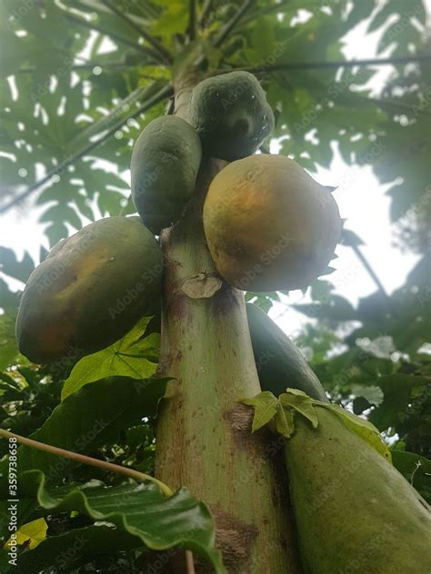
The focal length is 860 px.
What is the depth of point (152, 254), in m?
1.611
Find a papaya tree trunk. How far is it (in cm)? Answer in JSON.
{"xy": [214, 402], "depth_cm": 141.5}
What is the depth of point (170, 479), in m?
1.361
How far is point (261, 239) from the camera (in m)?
1.484
